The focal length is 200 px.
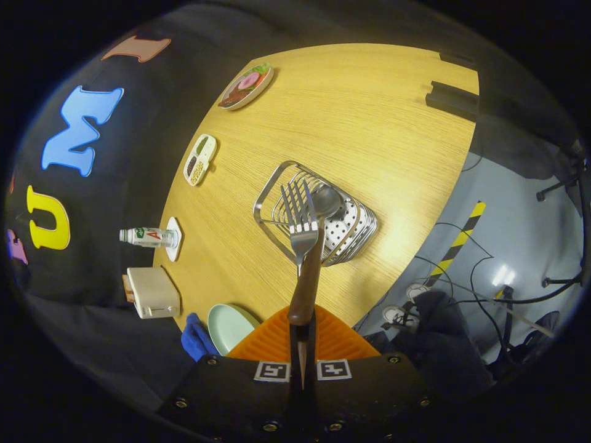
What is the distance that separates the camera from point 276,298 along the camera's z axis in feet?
0.993

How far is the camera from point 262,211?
358mm

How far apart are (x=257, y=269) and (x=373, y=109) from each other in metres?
0.360

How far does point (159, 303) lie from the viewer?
476 mm

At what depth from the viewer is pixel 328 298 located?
0.246 metres

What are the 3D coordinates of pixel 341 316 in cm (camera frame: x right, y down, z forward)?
(5.9, 14.1, 22.9)

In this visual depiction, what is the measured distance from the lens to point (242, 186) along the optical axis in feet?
1.334

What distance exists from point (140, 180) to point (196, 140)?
0.920 feet

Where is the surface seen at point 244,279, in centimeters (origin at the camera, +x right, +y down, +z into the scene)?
(-9.9, 12.4, 36.1)

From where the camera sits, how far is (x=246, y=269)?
35.9cm

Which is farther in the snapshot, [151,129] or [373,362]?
[151,129]

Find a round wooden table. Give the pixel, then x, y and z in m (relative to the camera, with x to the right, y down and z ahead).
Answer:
[373,123], at (0.111, -0.166, 0.246)

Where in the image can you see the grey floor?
(514, 208)

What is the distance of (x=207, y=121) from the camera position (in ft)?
2.047

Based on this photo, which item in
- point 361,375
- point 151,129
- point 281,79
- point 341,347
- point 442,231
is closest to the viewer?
point 361,375

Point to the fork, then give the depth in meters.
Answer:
(302, 246), 0.156 meters

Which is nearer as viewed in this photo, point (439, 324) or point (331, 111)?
point (331, 111)

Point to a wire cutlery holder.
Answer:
(330,221)

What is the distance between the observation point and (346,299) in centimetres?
23.1

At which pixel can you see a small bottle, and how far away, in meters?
(148,236), 0.489 meters

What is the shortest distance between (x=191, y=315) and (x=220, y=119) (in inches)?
27.53

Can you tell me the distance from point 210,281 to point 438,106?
59.2cm
